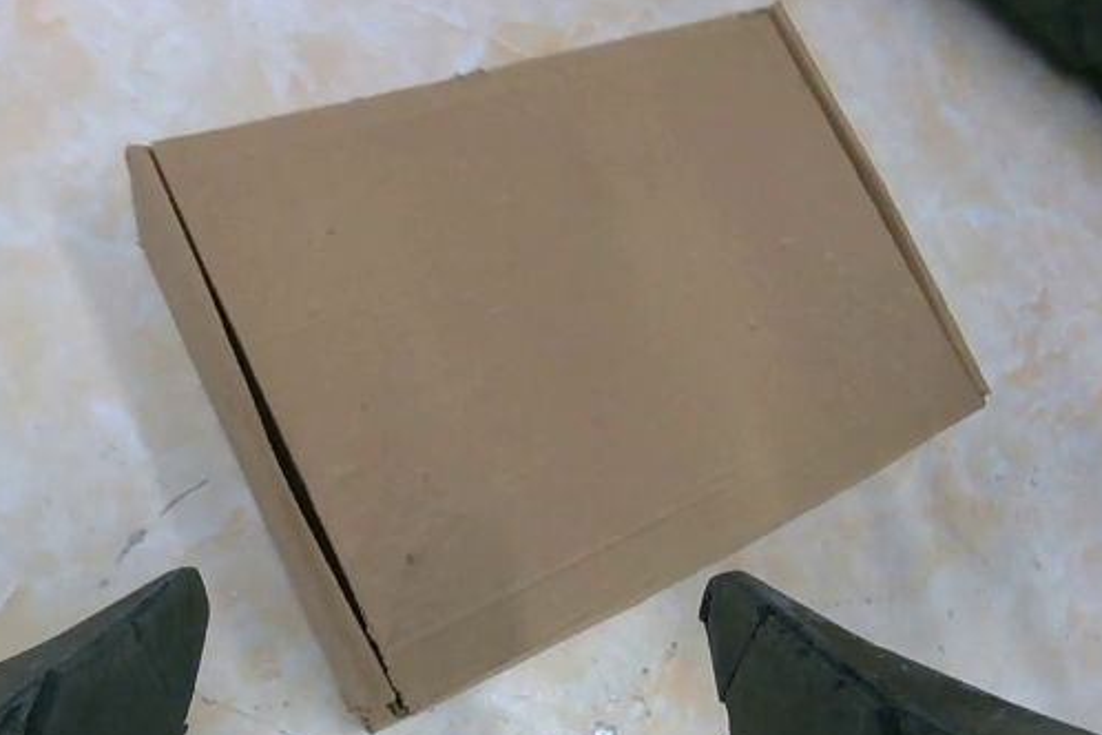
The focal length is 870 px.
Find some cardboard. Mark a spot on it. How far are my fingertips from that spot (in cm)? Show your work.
Where the fingertips would meet: pixel (466, 595), depth ≈ 14.9 cm
Cardboard: pixel (541, 328), depth ≈ 27.3 cm
Forward = object depth - fingertip depth = 27.3 - 14.9 = 12.4 cm
Right of the fingertips ≈ 2.4 cm
Down from the fingertips ≈ -6.8 cm
Straight-line distance = √(forward² + right² + down²) = √(12.4² + 2.4² + (-6.8)²) = 14.3 cm
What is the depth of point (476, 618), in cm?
24.4
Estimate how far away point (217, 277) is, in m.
0.246
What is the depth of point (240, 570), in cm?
29.0
